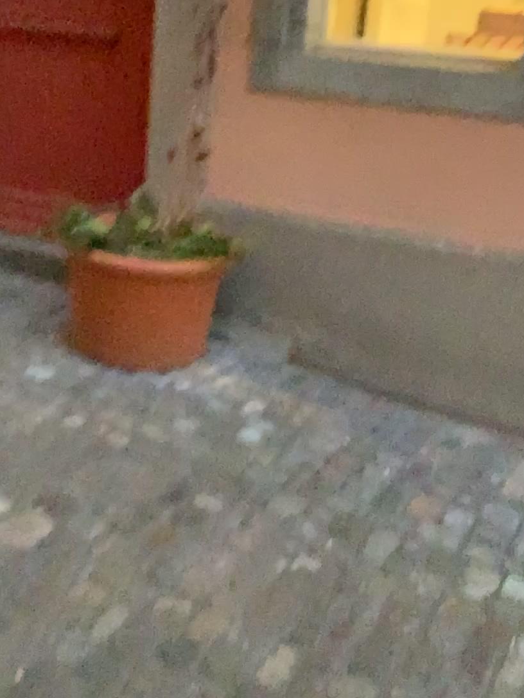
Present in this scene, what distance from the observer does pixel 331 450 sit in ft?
9.23

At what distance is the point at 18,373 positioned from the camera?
298cm

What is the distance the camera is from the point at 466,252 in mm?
3009

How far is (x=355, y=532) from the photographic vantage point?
2.42 metres

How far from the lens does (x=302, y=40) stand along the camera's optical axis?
3171 millimetres

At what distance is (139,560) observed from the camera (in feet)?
7.07

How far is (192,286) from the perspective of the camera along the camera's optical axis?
3054 millimetres

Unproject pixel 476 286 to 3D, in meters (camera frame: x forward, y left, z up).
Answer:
(3.01, -0.62, 0.18)

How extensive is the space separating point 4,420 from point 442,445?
1.22 m

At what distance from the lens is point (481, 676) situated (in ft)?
6.48

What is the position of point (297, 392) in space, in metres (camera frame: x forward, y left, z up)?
(3.18, -0.11, -0.13)

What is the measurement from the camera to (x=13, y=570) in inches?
80.6

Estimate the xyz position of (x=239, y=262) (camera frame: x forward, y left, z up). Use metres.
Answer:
(3.36, 0.07, 0.28)

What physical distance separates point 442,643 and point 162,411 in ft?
3.69

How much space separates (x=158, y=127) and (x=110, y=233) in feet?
1.35
